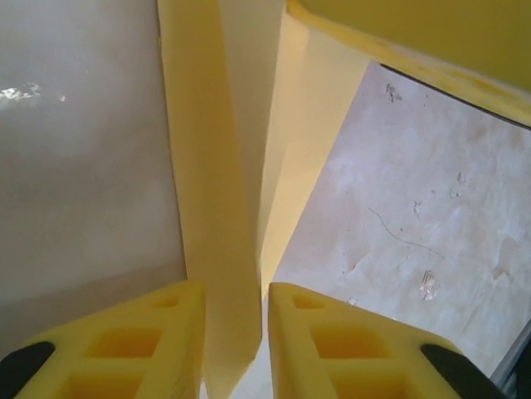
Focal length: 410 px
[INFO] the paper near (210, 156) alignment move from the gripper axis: left: 6 mm, up: 29 mm
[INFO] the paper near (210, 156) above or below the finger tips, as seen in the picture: above
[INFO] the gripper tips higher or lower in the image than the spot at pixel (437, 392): higher
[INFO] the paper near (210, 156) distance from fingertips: 33 mm
